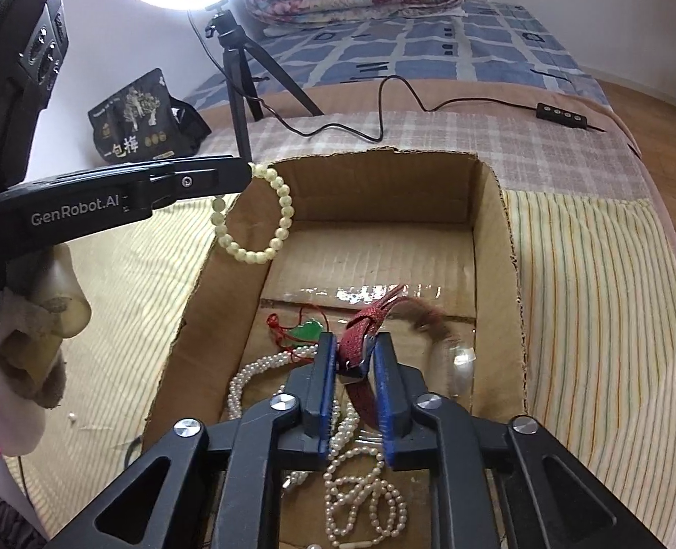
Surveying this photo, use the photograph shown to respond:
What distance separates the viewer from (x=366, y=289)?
0.214 meters

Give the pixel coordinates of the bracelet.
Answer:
[257, 217]

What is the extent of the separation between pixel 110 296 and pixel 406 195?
333 mm

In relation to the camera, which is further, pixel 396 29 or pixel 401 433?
pixel 396 29

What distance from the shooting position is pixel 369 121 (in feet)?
1.136

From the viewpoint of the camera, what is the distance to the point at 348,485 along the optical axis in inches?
5.71

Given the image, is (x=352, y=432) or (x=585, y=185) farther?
(x=585, y=185)

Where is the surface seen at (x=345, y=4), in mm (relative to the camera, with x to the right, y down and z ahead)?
(12, -852, 726)

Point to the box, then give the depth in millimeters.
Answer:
(494, 228), 165 millimeters

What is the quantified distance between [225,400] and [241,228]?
120 mm

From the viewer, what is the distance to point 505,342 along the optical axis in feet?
0.435

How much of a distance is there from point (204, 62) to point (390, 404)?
105.7cm

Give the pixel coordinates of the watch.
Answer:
(359,345)

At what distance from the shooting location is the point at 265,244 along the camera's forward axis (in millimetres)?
238

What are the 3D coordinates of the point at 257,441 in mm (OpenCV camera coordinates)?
(-17, 35, 57)

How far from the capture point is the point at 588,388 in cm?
13.9

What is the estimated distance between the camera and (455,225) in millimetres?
223

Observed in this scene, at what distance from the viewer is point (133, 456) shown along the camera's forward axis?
0.613ft

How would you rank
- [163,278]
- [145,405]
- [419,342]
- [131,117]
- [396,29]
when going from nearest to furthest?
[419,342] → [145,405] → [163,278] → [131,117] → [396,29]

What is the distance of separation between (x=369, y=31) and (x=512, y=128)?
63.1 centimetres
